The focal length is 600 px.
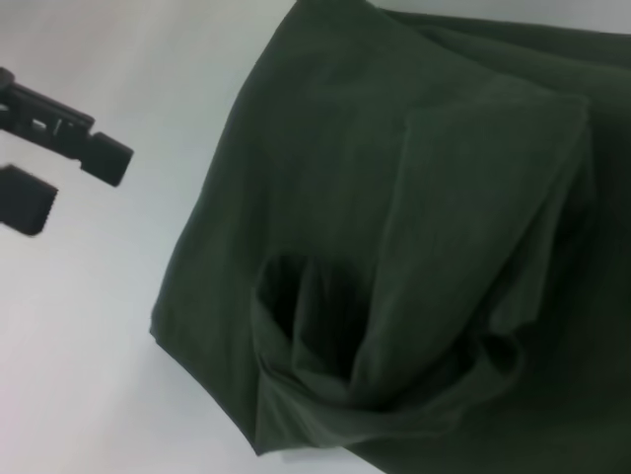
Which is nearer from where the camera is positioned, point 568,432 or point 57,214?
point 568,432

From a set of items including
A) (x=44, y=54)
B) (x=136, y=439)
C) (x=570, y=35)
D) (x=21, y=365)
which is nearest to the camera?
(x=570, y=35)

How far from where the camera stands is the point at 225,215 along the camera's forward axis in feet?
1.195

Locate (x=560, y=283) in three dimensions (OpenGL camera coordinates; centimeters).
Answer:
(10.5, -1.9, -26.4)

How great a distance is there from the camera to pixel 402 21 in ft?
1.183

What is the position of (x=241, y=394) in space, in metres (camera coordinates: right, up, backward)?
(-0.044, -0.085, -0.331)

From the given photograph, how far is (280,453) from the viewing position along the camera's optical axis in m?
0.316

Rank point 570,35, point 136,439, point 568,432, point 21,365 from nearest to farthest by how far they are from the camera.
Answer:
1. point 568,432
2. point 570,35
3. point 136,439
4. point 21,365

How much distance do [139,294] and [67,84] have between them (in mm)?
223

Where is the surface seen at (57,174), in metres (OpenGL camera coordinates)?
(-0.213, 0.053, -0.486)

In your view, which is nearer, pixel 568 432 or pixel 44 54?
pixel 568 432

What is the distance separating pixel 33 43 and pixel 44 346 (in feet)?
0.968

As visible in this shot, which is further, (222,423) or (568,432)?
(222,423)

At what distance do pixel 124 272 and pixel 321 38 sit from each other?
0.681ft

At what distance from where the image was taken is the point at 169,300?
1.230 feet

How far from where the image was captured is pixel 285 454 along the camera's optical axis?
12.39 inches

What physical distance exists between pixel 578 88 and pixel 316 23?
16.9cm

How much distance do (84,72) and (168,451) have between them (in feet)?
1.077

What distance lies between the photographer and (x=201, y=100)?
43.2 centimetres

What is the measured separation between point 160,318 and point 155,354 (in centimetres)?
2.4

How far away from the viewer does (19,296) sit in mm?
466

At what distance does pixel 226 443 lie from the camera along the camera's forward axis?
0.334 meters

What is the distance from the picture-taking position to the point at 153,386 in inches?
14.44
